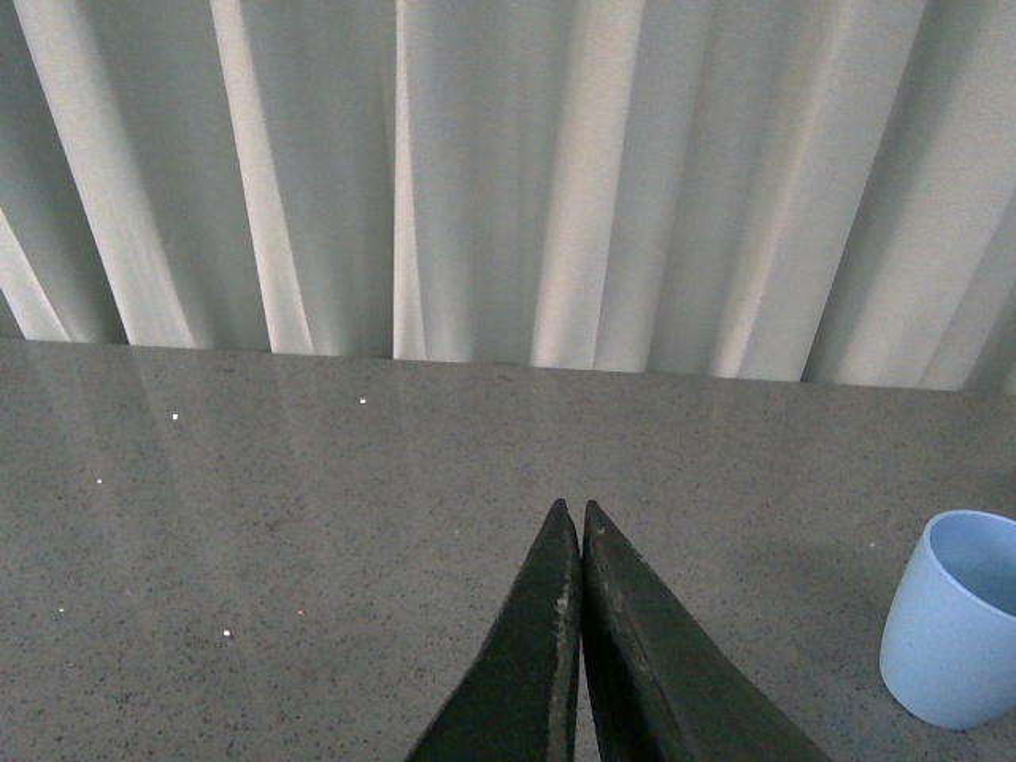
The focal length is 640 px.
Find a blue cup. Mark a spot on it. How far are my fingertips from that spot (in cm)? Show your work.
Where the fingertips would meet: at (562, 523), depth ≈ 10.2 cm
Blue cup: at (946, 665), depth ≈ 32.2 cm
Forward = object depth − fingertip depth = 32.2 − 10.2 = 22.0 cm
Right of the fingertips ≈ 21.7 cm
Down from the fingertips ≈ 12.0 cm
Total distance = √(forward² + right² + down²) = √(22.0² + 21.7² + 12.0²) = 33.1 cm
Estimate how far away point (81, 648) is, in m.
0.37
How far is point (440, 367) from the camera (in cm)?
67.6
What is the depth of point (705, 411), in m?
0.62
